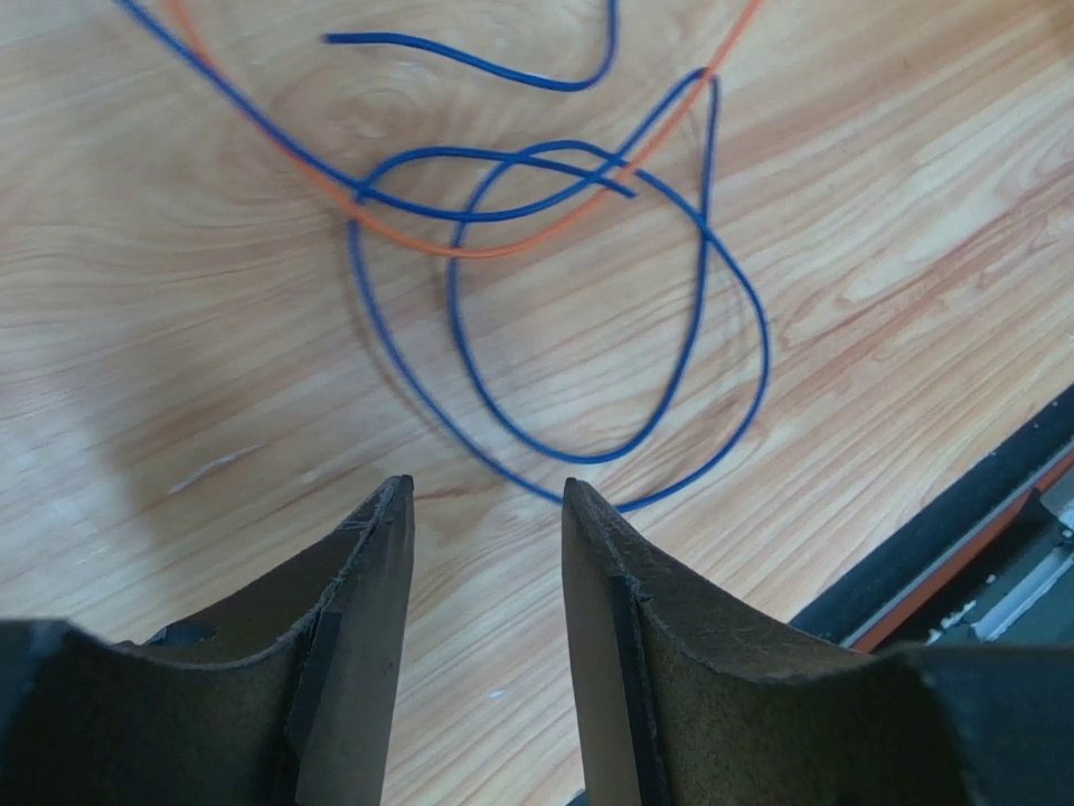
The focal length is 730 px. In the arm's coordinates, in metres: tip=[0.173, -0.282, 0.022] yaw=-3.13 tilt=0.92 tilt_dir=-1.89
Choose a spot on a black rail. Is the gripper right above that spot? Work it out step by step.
Black rail: at (1017, 513)
Where the gripper would land: (460, 492)
Error right in the picture ≈ 0.213 m
Error up in the picture ≈ -0.018 m
Picture right, in the arm's axes = (cos(yaw), sin(yaw)) = (cos(-3.13), sin(-3.13)) = (-1.000, -0.012)
Picture up, in the arm's axes = (-sin(yaw), cos(yaw)) = (0.012, -1.000)
Move = error right × picture right + error up × picture up = 0.213 × (-1.000, -0.012) + (-0.018) × (0.012, -1.000) = (-0.213, 0.015) m
Goal = tip + move = (0.173, -0.282) + (-0.213, 0.015) = (-0.040, -0.267) m
Length of the move = √((-0.213)² + 0.015²) = 0.214 m
Lined up (within 0.02 m)? 0.214 ≥ 0.02, so no
